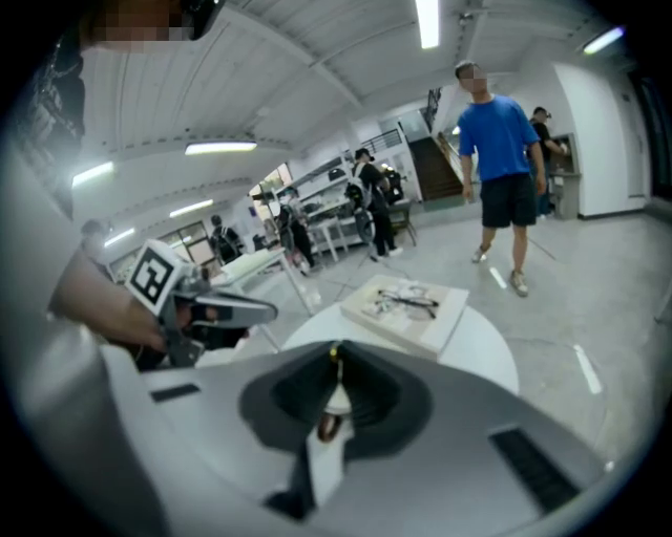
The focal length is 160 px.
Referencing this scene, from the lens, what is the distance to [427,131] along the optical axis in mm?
5625

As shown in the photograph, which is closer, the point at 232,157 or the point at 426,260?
the point at 426,260

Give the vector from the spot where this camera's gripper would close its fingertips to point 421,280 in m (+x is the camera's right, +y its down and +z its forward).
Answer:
(0.842, 0.119, 1.433)

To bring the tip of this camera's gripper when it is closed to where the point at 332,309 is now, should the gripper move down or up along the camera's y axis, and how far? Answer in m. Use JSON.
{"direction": "down", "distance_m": 0.087}

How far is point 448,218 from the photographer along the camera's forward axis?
9.111ft

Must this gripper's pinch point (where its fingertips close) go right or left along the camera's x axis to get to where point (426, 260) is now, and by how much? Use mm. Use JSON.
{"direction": "right", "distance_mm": 1091}

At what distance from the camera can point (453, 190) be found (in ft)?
12.587

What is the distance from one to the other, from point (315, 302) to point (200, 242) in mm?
5633

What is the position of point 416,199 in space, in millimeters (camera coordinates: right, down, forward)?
(2468, -2136, 4719)

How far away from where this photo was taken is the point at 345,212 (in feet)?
15.846

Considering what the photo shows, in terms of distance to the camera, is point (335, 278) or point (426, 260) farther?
point (335, 278)

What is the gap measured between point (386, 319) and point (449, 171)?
6162mm

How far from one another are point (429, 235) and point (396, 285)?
2659mm

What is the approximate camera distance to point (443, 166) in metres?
4.456

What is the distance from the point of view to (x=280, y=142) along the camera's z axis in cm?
302.4

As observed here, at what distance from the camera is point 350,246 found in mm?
3592

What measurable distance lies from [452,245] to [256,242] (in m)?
4.238

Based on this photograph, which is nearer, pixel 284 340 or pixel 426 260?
pixel 284 340

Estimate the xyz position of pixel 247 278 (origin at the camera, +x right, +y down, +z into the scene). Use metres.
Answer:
(-0.733, 0.111, 1.112)

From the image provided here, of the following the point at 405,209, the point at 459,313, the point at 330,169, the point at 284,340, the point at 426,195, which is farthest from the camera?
the point at 426,195

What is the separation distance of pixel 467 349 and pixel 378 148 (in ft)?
29.227

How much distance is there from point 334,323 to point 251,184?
552.3 centimetres

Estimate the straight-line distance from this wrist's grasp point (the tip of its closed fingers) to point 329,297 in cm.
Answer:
183.5

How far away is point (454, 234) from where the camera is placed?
2258 millimetres

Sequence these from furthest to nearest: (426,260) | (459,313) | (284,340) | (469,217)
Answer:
1. (469,217)
2. (426,260)
3. (284,340)
4. (459,313)

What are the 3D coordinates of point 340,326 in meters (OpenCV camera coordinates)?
(-0.002, 0.161, 0.389)

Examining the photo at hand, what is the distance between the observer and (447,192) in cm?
392.6
